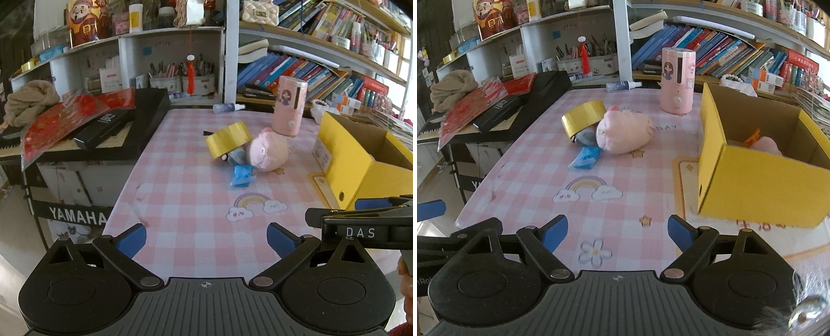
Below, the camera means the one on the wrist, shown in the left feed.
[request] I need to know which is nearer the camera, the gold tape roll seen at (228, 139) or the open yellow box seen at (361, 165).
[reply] The open yellow box
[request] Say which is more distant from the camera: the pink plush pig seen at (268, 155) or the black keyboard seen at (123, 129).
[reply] The black keyboard
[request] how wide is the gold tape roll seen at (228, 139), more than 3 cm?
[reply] Yes
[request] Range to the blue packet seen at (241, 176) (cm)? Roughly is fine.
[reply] ~33 cm
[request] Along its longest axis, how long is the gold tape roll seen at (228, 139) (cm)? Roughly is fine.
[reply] ~9 cm
